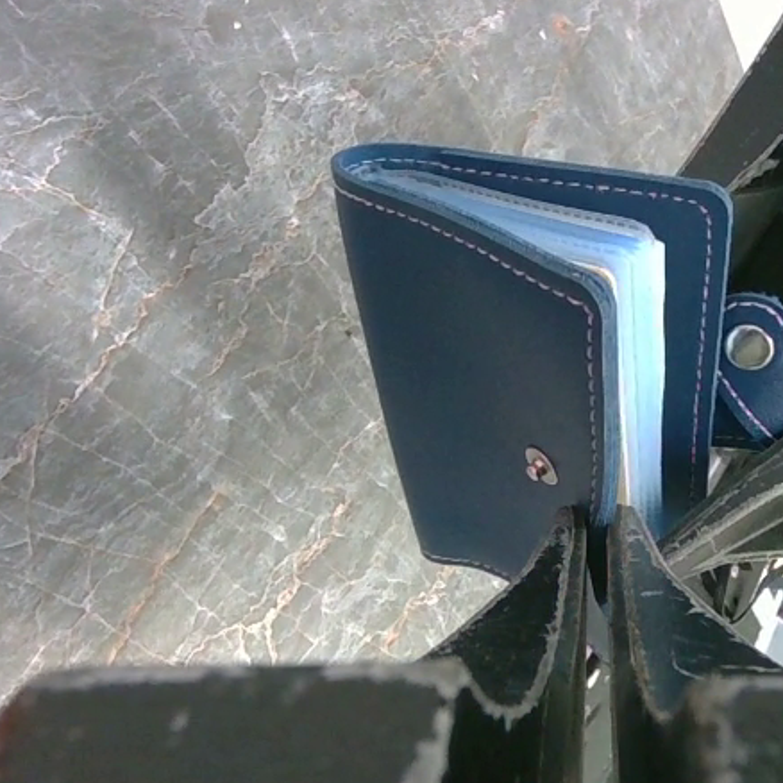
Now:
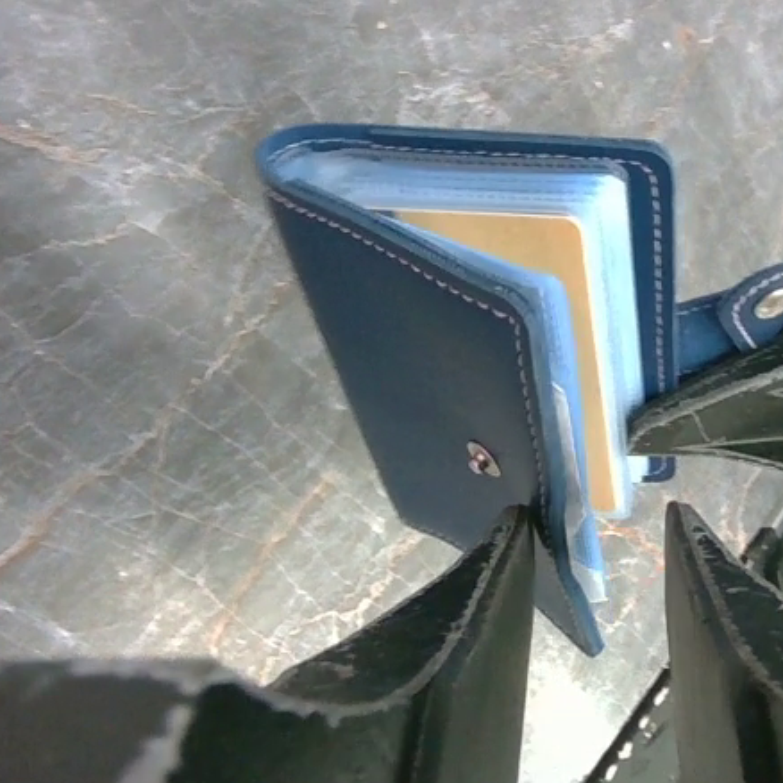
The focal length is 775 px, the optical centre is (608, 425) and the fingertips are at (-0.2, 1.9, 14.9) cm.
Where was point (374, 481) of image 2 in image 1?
[271, 490]
